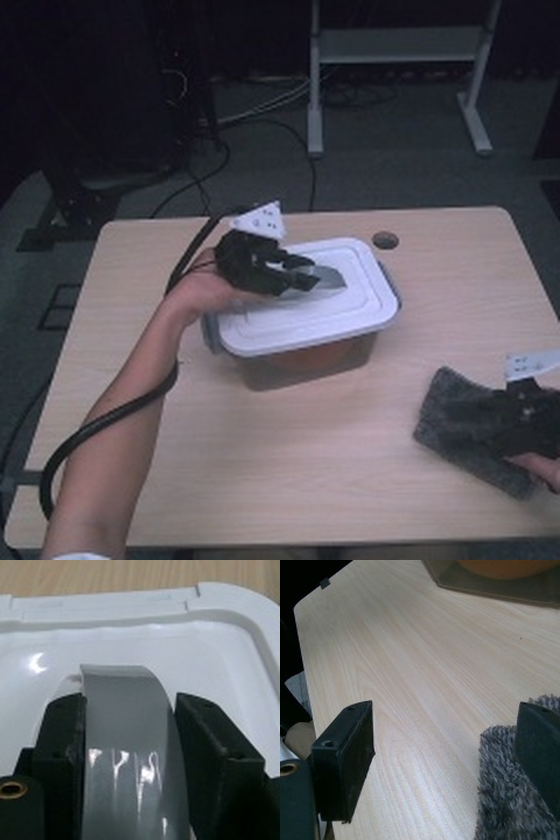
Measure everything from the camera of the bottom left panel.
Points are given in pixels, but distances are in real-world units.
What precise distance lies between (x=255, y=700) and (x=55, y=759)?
105mm

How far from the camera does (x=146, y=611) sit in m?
0.183

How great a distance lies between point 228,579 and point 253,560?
4.3 cm

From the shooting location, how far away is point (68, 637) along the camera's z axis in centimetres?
17.8

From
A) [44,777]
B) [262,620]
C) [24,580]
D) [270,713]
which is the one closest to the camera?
[44,777]

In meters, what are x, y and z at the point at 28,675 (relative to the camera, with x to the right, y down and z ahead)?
(-0.047, -0.010, 0.163)

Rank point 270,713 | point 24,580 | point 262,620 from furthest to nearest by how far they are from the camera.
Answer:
point 24,580, point 262,620, point 270,713

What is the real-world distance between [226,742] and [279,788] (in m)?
0.012

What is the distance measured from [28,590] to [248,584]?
22.4cm

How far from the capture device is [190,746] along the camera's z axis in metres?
0.091

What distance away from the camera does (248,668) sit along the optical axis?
16.7cm

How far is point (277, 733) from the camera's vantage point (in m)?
0.151

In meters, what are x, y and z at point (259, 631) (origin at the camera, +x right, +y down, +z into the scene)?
(0.050, -0.029, 0.174)

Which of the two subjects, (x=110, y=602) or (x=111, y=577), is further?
(x=111, y=577)

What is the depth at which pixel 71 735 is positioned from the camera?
0.079 m

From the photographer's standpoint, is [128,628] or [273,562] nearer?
[128,628]

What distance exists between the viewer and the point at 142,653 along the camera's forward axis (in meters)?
0.171

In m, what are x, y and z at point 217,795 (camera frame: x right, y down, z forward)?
(0.014, 0.018, 0.076)

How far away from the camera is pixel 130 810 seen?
0.075m

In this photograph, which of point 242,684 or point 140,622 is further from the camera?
point 140,622

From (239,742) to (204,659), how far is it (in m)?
0.094

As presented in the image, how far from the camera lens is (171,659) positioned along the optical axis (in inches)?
6.67

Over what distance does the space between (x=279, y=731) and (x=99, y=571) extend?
321mm
